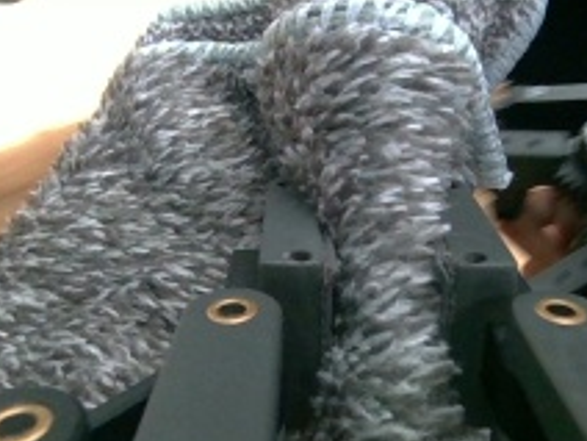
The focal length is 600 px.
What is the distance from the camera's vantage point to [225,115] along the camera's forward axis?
12.2 cm

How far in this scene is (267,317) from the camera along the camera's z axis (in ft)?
0.249

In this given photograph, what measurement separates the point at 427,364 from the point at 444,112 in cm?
4.1

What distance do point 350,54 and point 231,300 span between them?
46mm

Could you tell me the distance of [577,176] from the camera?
0.193 m

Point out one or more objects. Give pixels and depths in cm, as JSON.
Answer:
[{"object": "grey towel", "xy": [347, 148], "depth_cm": 9.7}]

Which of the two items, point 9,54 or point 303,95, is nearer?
point 303,95

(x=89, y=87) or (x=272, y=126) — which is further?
(x=89, y=87)

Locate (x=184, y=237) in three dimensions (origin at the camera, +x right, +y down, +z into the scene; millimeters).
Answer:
(-20, 3, 112)

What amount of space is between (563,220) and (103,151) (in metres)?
0.159

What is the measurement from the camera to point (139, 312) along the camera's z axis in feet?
0.341

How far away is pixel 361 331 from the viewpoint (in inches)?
3.43

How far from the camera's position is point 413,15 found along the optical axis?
0.327 feet

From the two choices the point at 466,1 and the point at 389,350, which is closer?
the point at 389,350

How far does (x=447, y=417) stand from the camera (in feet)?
0.265

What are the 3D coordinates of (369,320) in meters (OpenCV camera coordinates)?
(0.011, 0.015, 0.087)

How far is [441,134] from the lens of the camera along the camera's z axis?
0.318 ft
